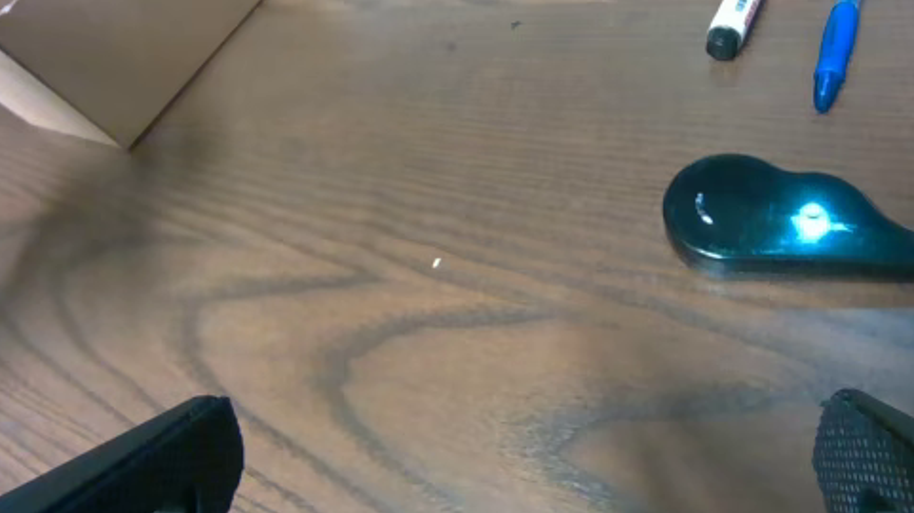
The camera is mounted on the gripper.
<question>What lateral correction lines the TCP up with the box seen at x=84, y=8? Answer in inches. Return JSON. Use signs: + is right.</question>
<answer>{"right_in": -10.0}</answer>
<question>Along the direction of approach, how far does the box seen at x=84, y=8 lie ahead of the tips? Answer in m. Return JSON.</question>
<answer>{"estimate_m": 0.294}</answer>
